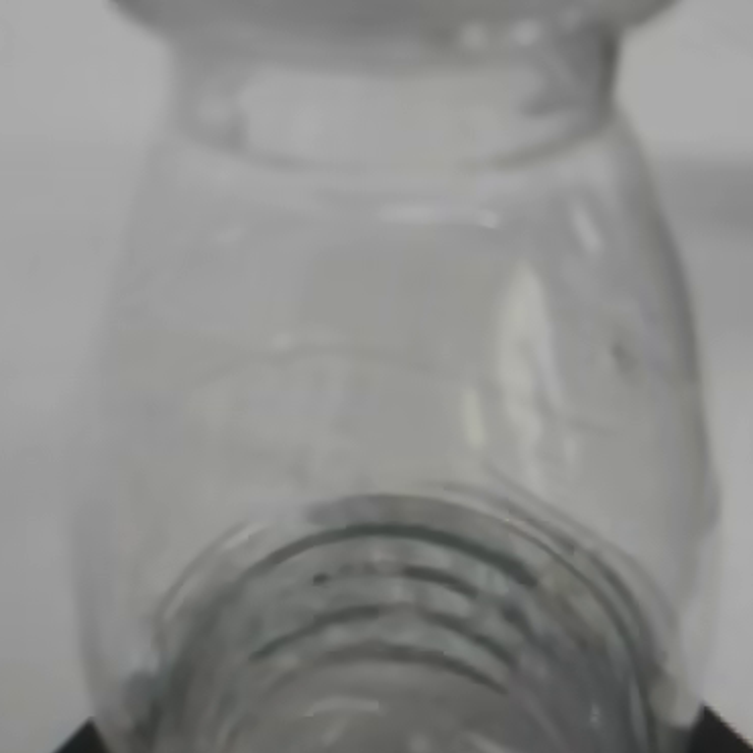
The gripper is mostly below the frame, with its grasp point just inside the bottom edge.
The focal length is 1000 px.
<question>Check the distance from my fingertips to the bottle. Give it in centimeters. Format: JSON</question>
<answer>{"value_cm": 12.7}</answer>
